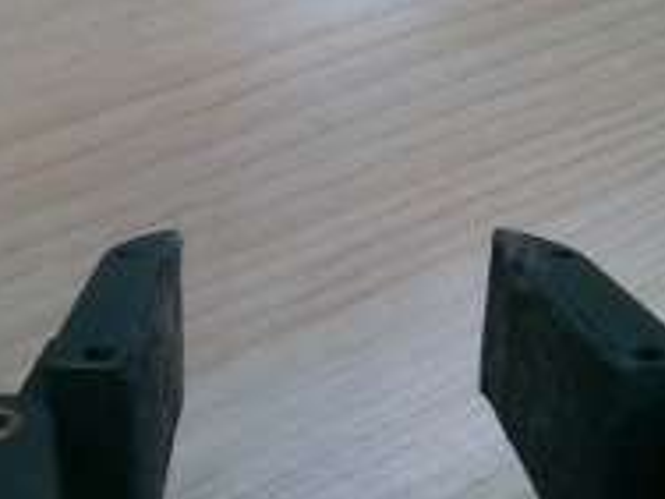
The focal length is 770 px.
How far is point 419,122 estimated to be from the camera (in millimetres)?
195

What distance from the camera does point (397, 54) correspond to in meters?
0.208

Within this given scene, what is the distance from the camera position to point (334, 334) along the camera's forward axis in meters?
0.160

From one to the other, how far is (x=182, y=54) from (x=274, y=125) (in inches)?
1.35

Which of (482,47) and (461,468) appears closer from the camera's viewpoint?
(461,468)

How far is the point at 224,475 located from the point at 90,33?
4.93 inches

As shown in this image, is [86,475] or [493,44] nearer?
[86,475]

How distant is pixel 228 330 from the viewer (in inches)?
6.18

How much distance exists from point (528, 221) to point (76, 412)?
13.2 centimetres

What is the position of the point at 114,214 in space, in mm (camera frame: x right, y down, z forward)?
(-49, -8, 170)

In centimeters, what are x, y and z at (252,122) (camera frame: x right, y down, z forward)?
(-2.0, -3.2, 18.9)

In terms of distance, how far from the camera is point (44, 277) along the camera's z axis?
0.522 feet

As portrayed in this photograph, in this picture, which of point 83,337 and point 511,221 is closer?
point 83,337

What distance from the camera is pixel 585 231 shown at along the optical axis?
0.595ft

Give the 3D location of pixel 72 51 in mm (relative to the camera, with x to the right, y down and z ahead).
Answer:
(-69, -52, 197)

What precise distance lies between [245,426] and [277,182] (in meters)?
0.060

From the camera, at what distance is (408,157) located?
18.8 centimetres

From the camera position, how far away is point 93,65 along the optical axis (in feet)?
0.638

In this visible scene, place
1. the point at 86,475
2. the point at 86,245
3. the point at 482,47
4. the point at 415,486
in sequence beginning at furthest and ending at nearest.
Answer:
the point at 482,47 → the point at 86,245 → the point at 415,486 → the point at 86,475

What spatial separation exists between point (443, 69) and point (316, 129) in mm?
41

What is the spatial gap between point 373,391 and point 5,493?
0.333 feet

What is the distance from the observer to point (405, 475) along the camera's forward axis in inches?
5.70

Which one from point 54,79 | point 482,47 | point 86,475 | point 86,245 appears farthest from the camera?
point 482,47
